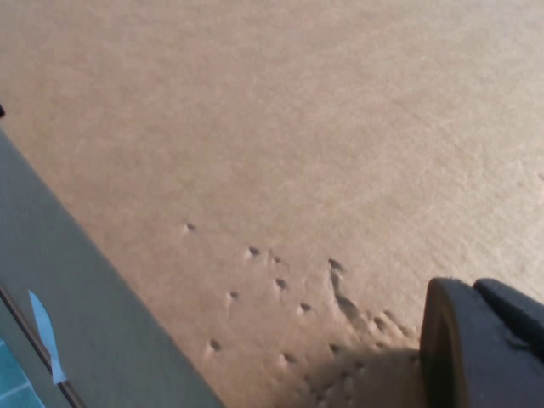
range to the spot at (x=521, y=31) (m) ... 0.256
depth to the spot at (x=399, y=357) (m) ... 0.126
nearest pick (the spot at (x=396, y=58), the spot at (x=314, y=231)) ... spot at (x=314, y=231)
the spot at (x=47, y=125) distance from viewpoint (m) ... 0.157
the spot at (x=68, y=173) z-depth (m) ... 0.147
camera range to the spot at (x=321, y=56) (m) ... 0.209
